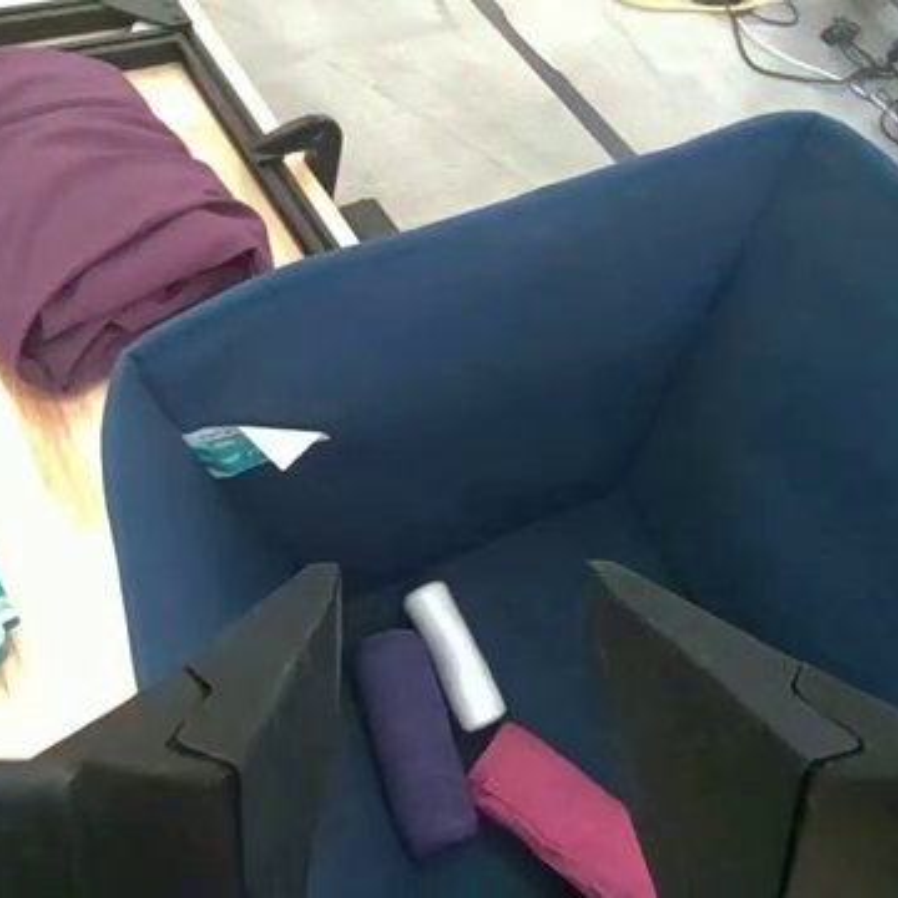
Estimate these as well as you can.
**How wide is the dark purple roll at pixel (407, 734) from the gripper's point of view? I need it in m.**
0.041 m

**Who's closer to the camera, the large navy-blue fabric bin or the small white cylinder?**
The large navy-blue fabric bin

**Which is closer to the camera if you compare the white packet and the maroon roll at pixel (560, 804)?**
The white packet

